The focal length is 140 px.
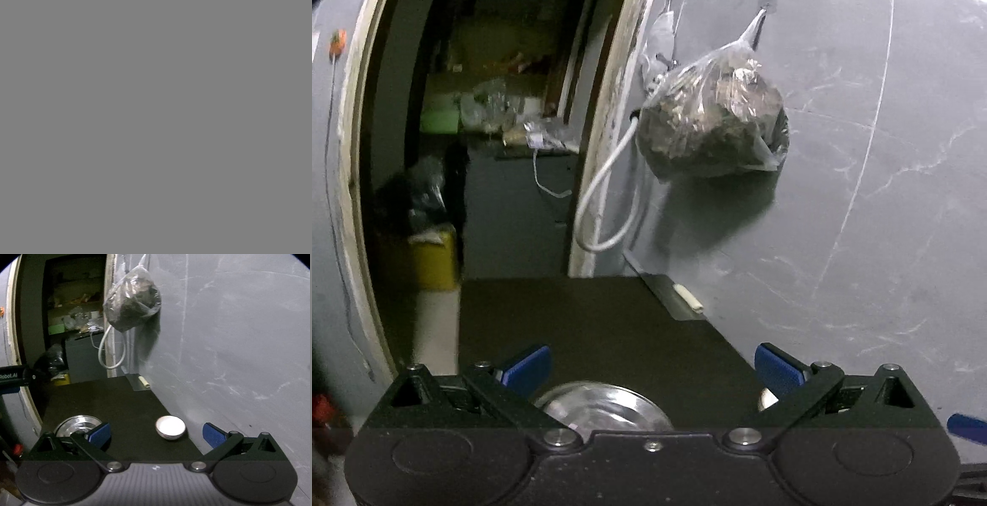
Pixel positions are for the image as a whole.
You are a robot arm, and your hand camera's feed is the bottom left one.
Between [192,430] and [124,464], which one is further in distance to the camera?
[192,430]

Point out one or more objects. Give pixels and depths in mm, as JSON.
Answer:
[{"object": "plastic bag", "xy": [133, 306], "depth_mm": 436}, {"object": "white hose", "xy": [101, 347], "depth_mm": 772}, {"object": "pale handle", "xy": [144, 382], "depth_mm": 673}, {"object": "grey wall", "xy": [242, 351], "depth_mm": 216}, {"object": "small white bowl", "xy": [170, 427], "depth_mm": 404}]

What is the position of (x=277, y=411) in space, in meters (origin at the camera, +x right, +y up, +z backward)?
(0.192, -0.045, -0.161)

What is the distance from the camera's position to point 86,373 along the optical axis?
4.191 feet

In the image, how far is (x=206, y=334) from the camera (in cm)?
29.5

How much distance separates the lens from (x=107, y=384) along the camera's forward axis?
671 millimetres

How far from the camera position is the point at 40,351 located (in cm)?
153.6

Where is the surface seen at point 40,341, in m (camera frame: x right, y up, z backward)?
(-1.610, 0.569, -1.511)

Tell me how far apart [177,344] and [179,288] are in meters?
0.169

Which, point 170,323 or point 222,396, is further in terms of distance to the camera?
point 170,323

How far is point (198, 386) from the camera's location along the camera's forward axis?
35.0 cm

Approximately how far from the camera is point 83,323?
1.764 m

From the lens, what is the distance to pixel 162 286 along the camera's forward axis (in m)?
0.423

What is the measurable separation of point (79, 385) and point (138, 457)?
0.492m

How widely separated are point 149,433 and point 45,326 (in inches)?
83.12

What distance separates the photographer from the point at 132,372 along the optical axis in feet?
3.018

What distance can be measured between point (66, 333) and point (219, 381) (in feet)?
6.845

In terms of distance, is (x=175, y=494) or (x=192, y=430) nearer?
(x=175, y=494)
